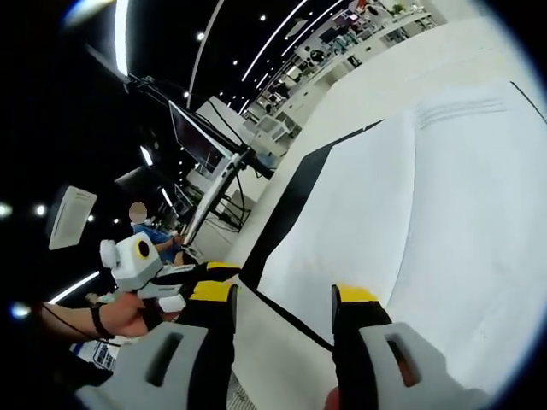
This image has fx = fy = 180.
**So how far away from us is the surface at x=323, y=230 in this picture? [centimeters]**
21.1 centimeters

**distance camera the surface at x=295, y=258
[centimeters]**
22.3 centimeters

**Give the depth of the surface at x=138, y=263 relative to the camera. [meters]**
0.168 meters

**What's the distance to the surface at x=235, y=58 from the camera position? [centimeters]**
331.3 centimeters

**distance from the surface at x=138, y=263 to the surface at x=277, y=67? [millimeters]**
5946 millimeters

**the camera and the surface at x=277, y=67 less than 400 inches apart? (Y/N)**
Y

